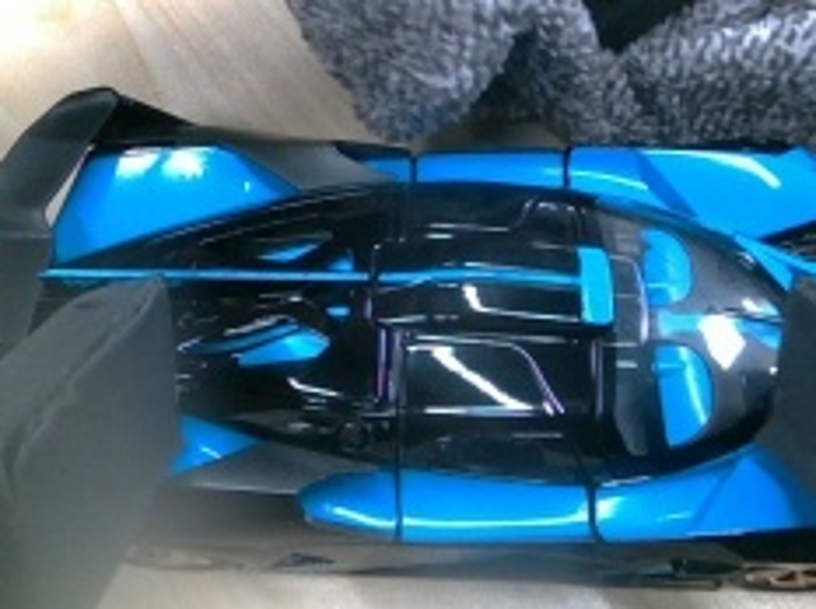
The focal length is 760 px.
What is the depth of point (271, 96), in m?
0.165
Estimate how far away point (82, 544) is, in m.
0.067
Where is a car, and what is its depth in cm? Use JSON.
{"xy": [478, 320], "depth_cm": 9.8}
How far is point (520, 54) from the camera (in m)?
0.126
